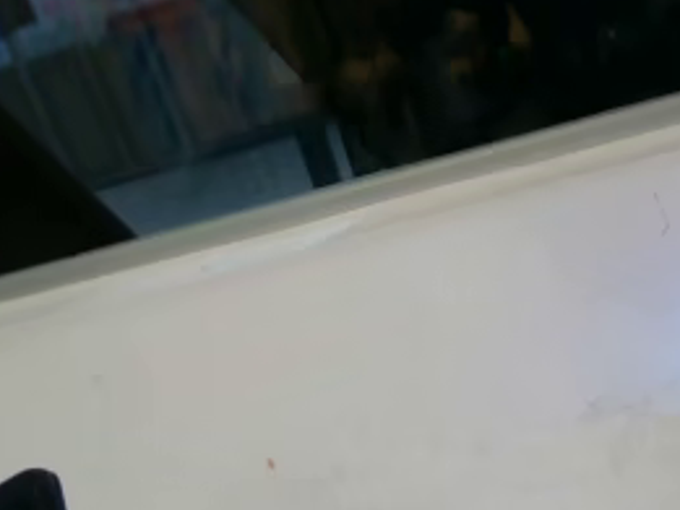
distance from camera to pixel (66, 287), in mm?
690 mm
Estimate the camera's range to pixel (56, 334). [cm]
70.2 cm
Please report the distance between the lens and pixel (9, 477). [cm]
76.5 cm
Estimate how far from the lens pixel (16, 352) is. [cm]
71.3 cm
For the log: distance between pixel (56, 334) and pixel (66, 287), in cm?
4.1 cm
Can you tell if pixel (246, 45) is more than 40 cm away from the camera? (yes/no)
yes
